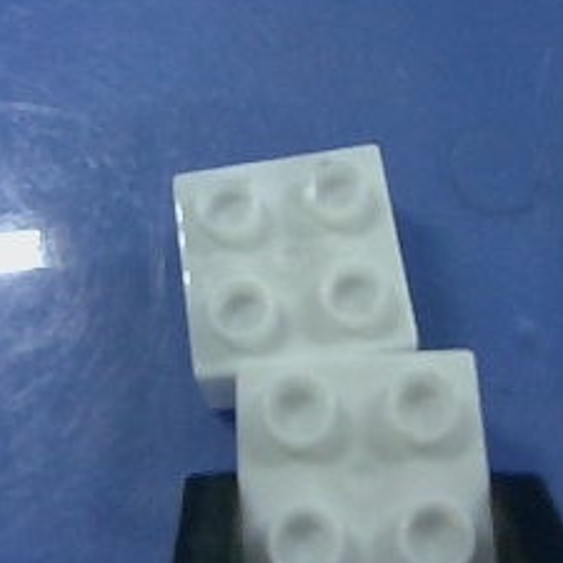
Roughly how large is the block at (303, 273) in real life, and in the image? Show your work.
Actual size ≈ 3.1 cm
Endpoints: (185, 293), (398, 258)
Size in the image = sqrt((398 - 185)^2 + (293 - 258)^2) = 216 px
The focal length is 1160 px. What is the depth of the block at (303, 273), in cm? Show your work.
Distance = focal length * actual size / size in the image = 1160 * 3.1 / 216 = 16.6 cm
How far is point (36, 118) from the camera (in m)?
0.20
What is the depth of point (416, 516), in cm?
14.7
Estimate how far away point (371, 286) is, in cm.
16.6
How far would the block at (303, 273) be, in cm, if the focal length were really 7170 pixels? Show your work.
Distance = focal length * actual size / size in the image = 7170 * 3.1 / 216 = 102.9 cm
